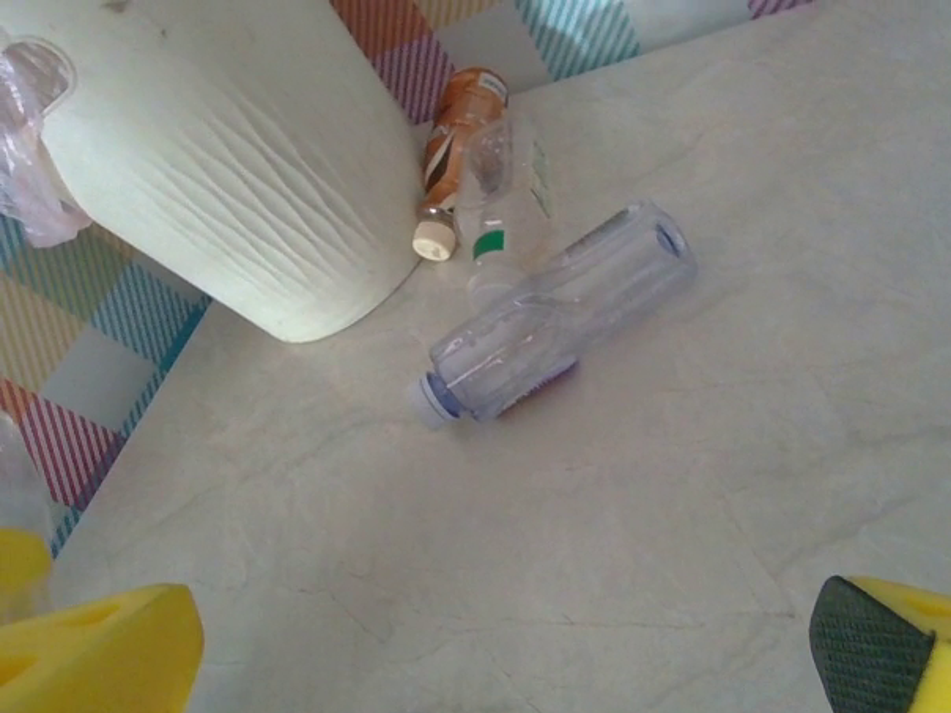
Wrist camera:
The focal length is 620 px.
With respect to the blue-capped bottle at column 551, row 323, what is the relative position of the bag at column 32, row 110 along the camera's left/right, up/down and forward/back axes?
A) 29.0 cm to the right; 12.0 cm up; 0.3 cm forward
B) 29.0 cm to the left; 12.0 cm up; 0.3 cm forward
C) 29.0 cm to the right; 12.0 cm down; 0.3 cm forward
D) 29.0 cm to the left; 12.0 cm down; 0.3 cm forward

B)

Is the green-capped bottle at column 501, row 206 within 60 cm of the gripper fingertips along a straight line?
A) Yes
B) No

A)

